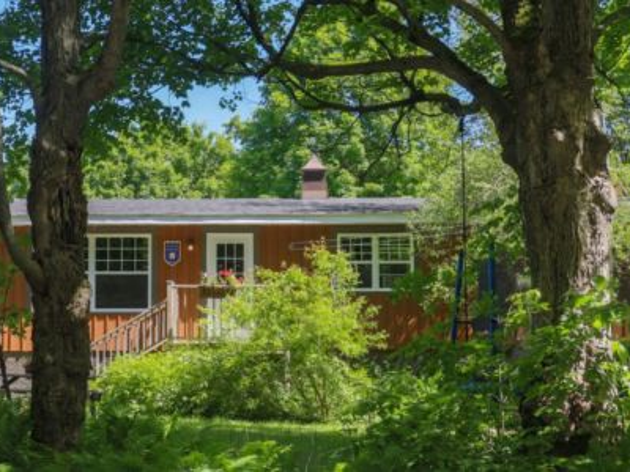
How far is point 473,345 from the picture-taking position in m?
5.33

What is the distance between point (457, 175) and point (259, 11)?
24.8 feet

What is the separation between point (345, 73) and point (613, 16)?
2.36m

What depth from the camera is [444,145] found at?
77.2 ft

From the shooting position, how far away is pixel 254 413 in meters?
12.5

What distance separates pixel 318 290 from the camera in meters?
12.9

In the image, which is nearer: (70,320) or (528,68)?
(70,320)

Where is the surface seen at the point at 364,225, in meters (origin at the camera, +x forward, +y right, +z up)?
(18.44, 0.99, 0.20)

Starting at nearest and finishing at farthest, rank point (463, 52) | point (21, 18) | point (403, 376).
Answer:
point (403, 376), point (21, 18), point (463, 52)

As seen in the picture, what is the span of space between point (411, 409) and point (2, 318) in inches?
123

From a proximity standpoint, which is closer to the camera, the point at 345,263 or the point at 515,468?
the point at 515,468

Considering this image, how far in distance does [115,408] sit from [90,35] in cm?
360

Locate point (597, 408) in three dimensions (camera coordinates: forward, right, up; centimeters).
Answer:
(573, 173, -105)

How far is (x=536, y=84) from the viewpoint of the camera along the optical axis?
6.81 meters

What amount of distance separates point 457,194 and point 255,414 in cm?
600

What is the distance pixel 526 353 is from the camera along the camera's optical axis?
5435 mm

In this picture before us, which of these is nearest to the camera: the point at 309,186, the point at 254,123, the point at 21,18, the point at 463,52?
the point at 21,18

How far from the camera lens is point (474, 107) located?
8.90 meters

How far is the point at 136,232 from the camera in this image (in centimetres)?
1816

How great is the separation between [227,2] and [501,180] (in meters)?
8.38

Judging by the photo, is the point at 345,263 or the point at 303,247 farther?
the point at 303,247

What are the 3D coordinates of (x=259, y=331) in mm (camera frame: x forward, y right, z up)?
(12773, -780, -1329)

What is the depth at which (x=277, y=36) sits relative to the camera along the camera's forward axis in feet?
36.0
